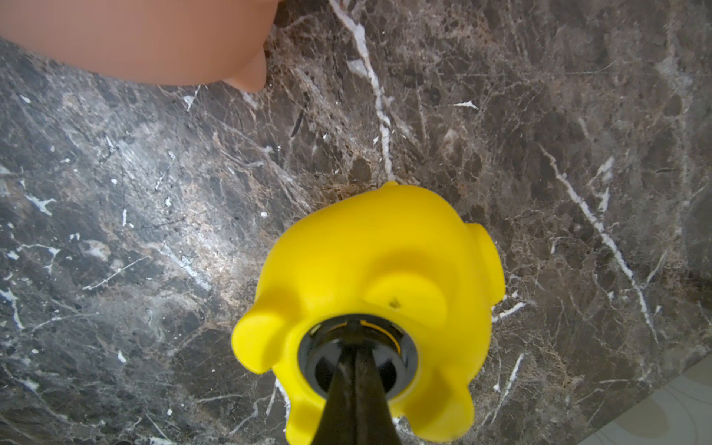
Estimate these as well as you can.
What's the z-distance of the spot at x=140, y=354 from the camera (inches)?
7.1 inches.
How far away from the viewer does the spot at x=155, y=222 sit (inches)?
6.2 inches.
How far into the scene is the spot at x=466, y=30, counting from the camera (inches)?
6.2 inches.
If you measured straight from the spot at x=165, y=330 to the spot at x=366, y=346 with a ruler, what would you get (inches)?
6.7 inches.
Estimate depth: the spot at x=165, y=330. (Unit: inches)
7.0 inches.
